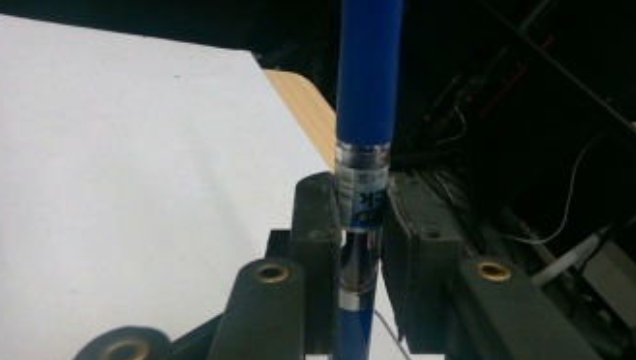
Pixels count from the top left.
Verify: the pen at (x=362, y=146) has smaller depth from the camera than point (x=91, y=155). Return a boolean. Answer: True
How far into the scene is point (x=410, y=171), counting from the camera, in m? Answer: Roughly 1.743 meters from the viewpoint.
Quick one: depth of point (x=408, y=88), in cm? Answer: Approximately 143.8 centimeters.
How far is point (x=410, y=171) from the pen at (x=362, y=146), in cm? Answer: Approximately 169.8 centimeters.
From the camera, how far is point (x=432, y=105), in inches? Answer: Looks like 57.5 inches.
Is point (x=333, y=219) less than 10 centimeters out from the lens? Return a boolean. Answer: True
